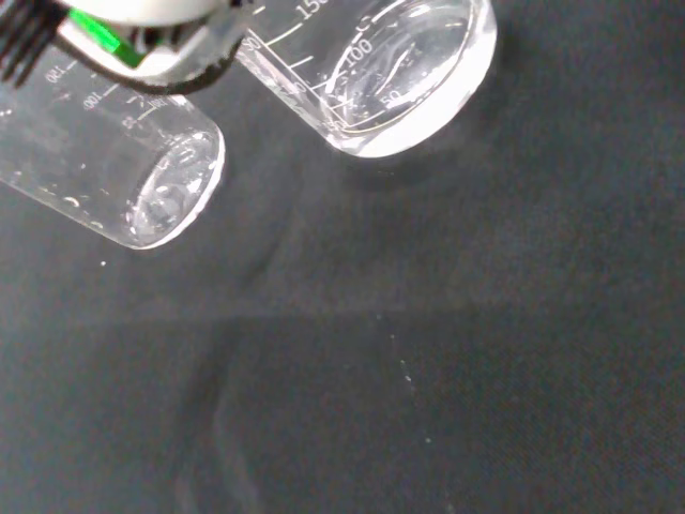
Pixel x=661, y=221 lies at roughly 132 mm from the camera.
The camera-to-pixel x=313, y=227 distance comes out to 200 mm.
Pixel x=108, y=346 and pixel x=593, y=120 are 182 mm apart.
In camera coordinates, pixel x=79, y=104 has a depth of 219 mm.
